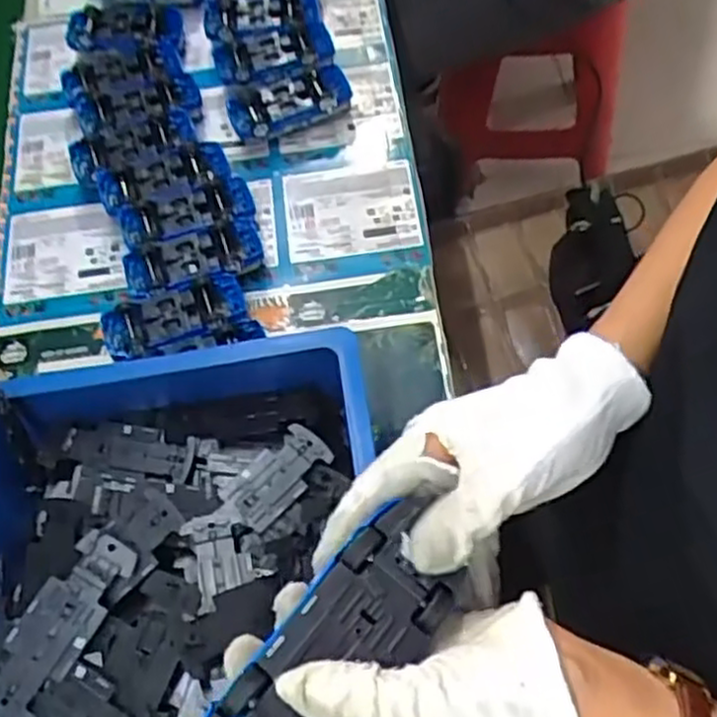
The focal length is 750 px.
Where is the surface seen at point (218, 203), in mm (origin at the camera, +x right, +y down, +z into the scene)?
(-139, -154, 753)

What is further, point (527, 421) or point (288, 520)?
point (288, 520)

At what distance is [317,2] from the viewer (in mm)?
947

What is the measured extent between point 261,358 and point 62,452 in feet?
0.589

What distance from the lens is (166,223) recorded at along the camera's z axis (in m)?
0.735

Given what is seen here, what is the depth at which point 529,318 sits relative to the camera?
118.1cm

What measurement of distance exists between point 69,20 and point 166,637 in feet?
2.519

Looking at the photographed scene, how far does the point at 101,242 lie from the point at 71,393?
23.5 centimetres

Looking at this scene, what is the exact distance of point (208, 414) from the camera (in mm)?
614

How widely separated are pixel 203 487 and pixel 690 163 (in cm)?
108.3

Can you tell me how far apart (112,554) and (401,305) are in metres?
0.342

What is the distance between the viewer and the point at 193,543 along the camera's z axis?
0.543 metres

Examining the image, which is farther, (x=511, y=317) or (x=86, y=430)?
(x=511, y=317)

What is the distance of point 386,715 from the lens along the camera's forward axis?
27.5 cm

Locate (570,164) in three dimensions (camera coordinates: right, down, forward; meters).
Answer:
(0.457, -0.418, 1.627)

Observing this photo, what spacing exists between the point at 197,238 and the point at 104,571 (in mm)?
332

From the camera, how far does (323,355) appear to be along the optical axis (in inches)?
23.29

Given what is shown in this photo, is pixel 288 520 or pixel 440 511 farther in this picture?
pixel 288 520

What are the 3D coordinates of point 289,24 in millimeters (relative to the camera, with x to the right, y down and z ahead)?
(-80, -390, 880)

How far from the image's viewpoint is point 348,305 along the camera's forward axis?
720 mm

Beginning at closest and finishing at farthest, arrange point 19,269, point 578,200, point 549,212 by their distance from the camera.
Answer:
point 19,269 < point 578,200 < point 549,212

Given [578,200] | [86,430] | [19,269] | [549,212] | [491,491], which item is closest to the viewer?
[491,491]

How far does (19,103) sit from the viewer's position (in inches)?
34.84
